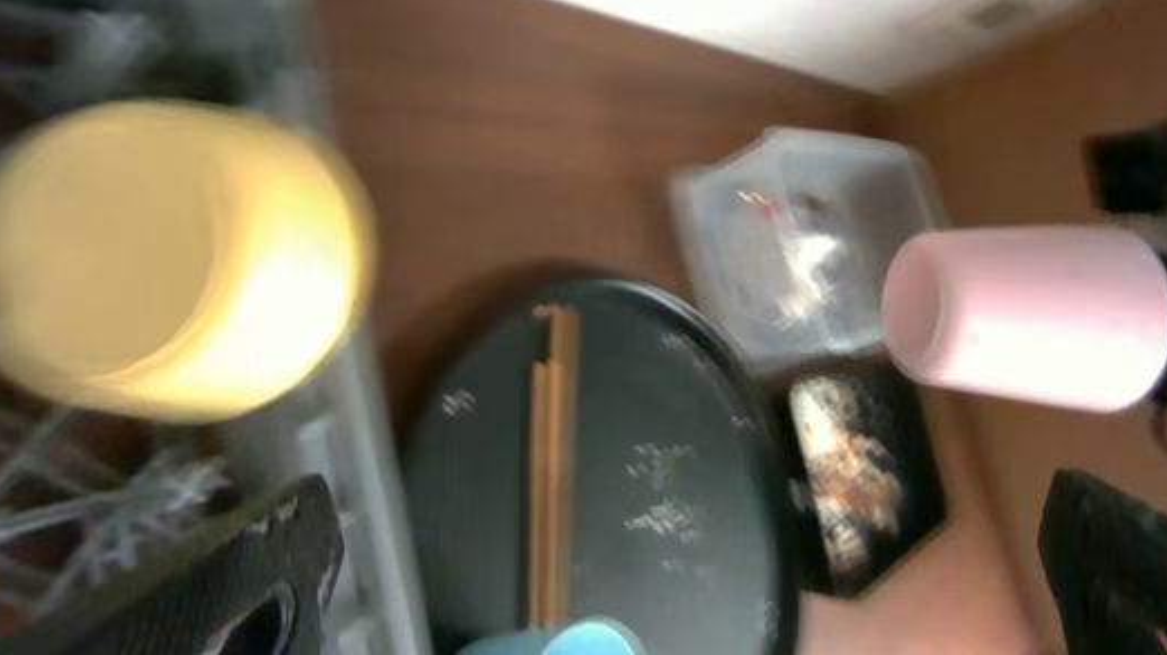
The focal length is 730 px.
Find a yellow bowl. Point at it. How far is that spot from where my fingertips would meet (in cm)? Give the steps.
Where the fingertips would meet: at (687, 510), depth: about 9.5 cm
Yellow bowl: at (179, 249), depth: about 22.8 cm
Ahead = object depth - fingertip depth = 22.8 - 9.5 = 13.3 cm
Right of the fingertips: about -16.2 cm
Down from the fingertips: about -3.5 cm
Total distance = sqrt(ahead^2 + right^2 + down^2) = sqrt(13.3^2 + (-16.2)^2 + (-3.5)^2) = 21.3 cm
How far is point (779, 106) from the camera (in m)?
0.838
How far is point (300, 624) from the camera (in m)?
0.088
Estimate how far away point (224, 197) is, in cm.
23.1
